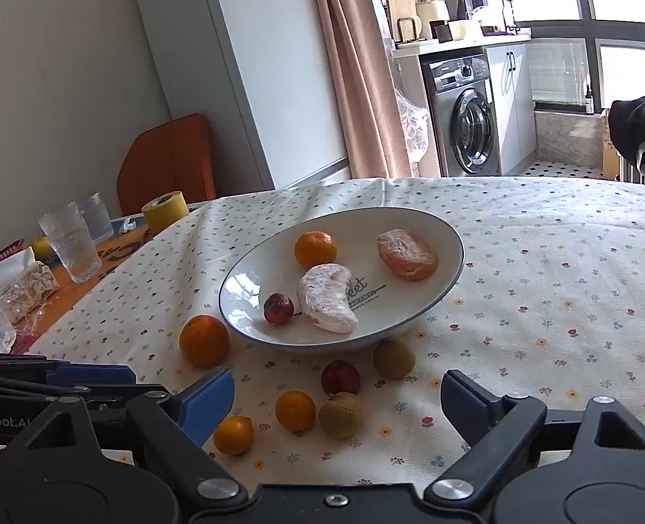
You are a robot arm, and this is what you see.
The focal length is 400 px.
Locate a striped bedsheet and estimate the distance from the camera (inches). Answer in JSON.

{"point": null, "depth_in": null}

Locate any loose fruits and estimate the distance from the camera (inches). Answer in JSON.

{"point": [295, 410], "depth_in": 9.2}

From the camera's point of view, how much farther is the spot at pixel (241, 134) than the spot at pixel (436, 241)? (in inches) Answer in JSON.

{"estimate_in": 31.8}

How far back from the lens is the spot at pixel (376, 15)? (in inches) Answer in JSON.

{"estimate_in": 47.2}

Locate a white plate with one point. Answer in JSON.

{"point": [448, 240]}

